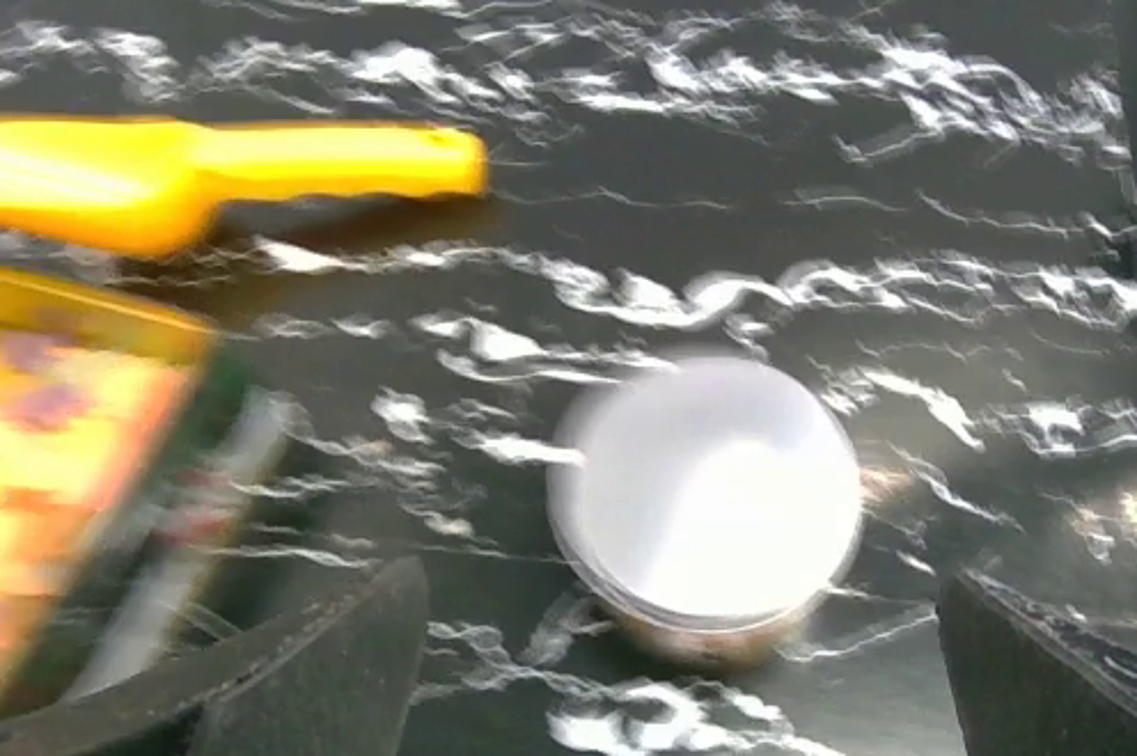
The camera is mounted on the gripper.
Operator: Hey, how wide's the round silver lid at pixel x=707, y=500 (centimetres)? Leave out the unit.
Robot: 8.7
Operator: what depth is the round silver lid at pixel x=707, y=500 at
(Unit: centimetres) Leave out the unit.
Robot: 25.2
